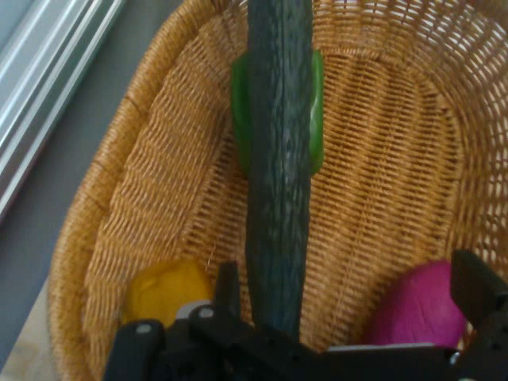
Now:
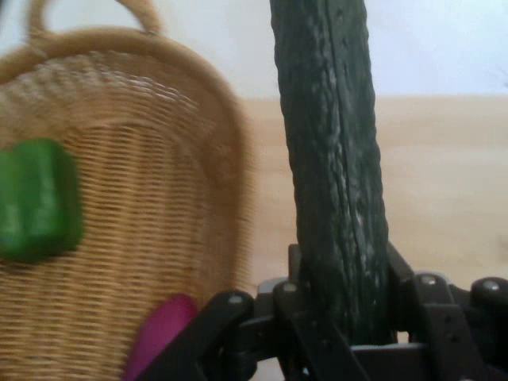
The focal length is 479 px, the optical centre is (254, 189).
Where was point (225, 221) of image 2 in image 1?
[497, 190]
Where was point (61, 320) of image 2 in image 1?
hidden
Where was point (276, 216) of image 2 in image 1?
out of view
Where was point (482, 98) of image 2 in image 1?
out of view
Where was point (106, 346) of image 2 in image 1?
[329, 294]
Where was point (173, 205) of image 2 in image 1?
[420, 159]
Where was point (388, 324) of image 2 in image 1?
out of view
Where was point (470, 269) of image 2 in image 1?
out of view
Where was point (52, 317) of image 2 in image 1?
hidden
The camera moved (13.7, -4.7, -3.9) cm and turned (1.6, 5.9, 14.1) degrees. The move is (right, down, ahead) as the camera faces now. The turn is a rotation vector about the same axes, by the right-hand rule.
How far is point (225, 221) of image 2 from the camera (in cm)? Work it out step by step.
Same point in image 1: (497, 190)
Lens distortion: small
Without the rotation = (497, 190) rotated by (-1.6, -5.9, -14.1) degrees = (433, 152)
Shift in x = 433 - 225 = 208 px
Pixels from centre = 433 - 254 = 179 px
Depth = (focal length * move right - pixels from centre * move ahead) / shift = (479 * 13.7 - 179 * (-3.9)) / 208 = (6562.3 - (-698.1)) / 208 = 7260.4 / 208 = 34.9 cm
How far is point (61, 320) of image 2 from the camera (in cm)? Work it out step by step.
Same point in image 1: hidden, so can't triangulate
Depth by eye ≈ 35.5 cm
